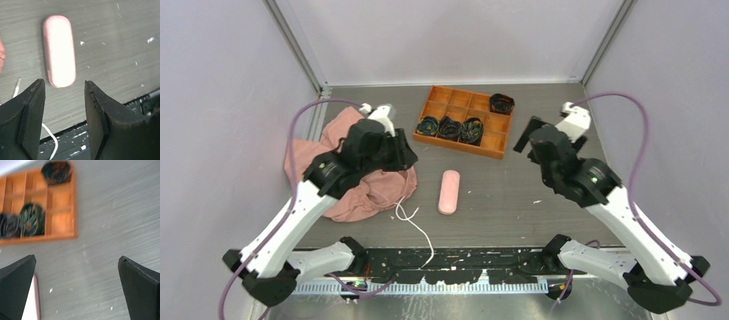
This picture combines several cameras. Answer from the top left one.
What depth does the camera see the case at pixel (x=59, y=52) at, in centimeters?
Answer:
40.1 centimeters
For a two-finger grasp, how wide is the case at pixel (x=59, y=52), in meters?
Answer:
0.067 meters
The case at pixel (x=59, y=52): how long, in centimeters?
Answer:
15.9 centimeters
